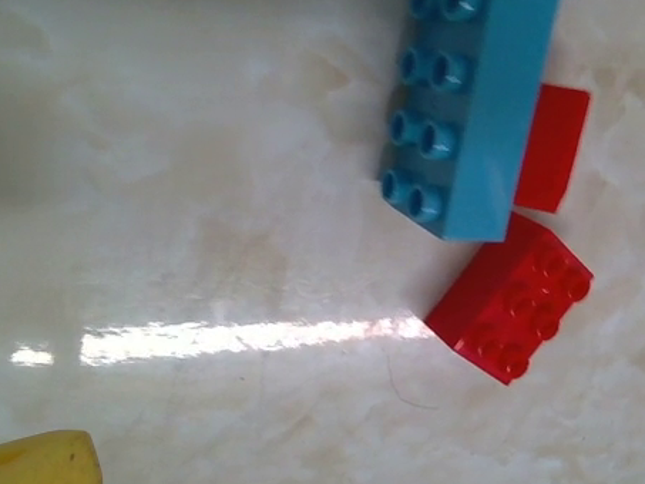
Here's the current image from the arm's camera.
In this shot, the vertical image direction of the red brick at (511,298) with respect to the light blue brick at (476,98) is down.
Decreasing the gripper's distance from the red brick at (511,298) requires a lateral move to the right.
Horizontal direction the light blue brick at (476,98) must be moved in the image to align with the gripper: left.
